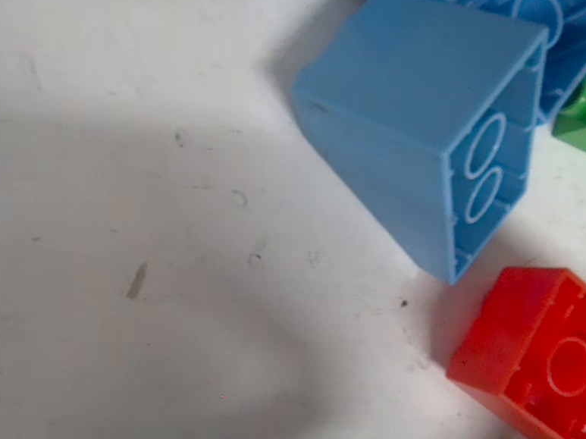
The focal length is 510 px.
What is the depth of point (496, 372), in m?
0.116
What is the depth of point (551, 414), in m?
0.122
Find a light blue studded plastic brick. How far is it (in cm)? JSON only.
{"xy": [415, 95], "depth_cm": 9.8}
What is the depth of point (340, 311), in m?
0.129
